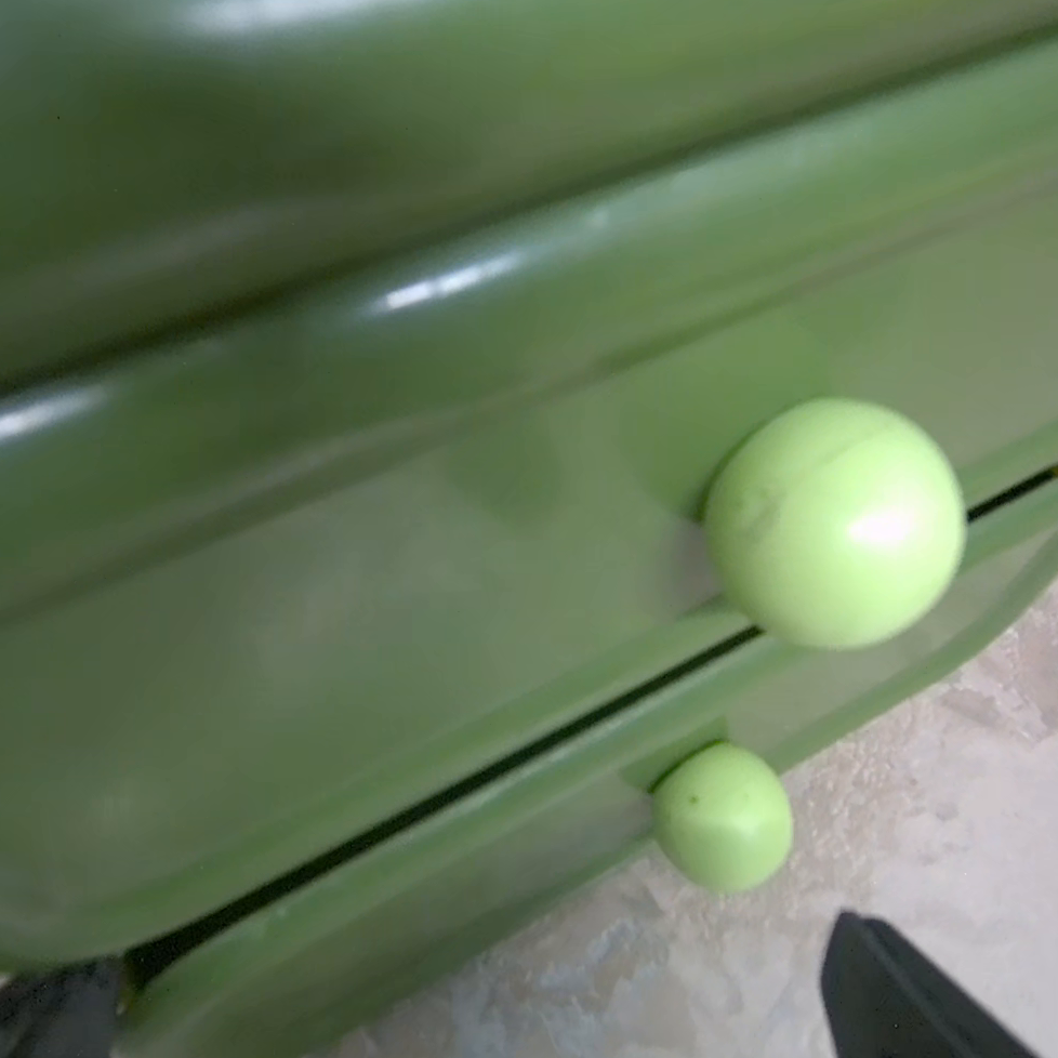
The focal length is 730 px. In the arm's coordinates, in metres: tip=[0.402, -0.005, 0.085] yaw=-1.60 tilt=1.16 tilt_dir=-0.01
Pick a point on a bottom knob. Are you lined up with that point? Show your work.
Bottom knob: pixel (723, 816)
Spot straight below the gripper: (501, 1039)
Offset right in the picture ≈ 0.039 m
Offset up in the picture ≈ 0.023 m
Picture right, in the arm's axes = (cos(yaw), sin(yaw)) = (cos(-1.60), sin(-1.60)) = (-0.029, -1.000)
Picture up, in the arm's axes = (-sin(yaw), cos(yaw)) = (1.000, -0.029)
Move = offset right × picture right + offset up × picture up = 0.039 × (-0.029, -1.000) + 0.023 × (1.000, -0.029) = (0.022, -0.040) m
New position = tip + move = (0.402, -0.005) + (0.022, -0.040) = (0.424, -0.045) m
Length of the move = √(0.022² + (-0.040)²) = 0.046 m
Lined up (within 0.02 m)? 0.046 ≥ 0.02, so no
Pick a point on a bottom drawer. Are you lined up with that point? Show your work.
Bottom drawer: pixel (490, 929)
Spot straight below the gripper: (501, 1039)
Offset right in the picture ≈ -0.001 m
Offset up in the picture ≈ 0.015 m
Picture right, in the arm's axes = (cos(yaw), sin(yaw)) = (cos(-1.60), sin(-1.60)) = (-0.029, -1.000)
Picture up, in the arm's axes = (-sin(yaw), cos(yaw)) = (1.000, -0.029)
Move = offset right × picture right + offset up × picture up = -0.001 × (-0.029, -1.000) + 0.015 × (1.000, -0.029) = (0.015, 0.001) m
New position = tip + move = (0.402, -0.005) + (0.015, 0.001) = (0.417, -0.004) m
Length of the move = √(0.015² + 0.001²) = 0.015 m
Lined up (within 0.02 m)? 0.015 < 0.02, so yes
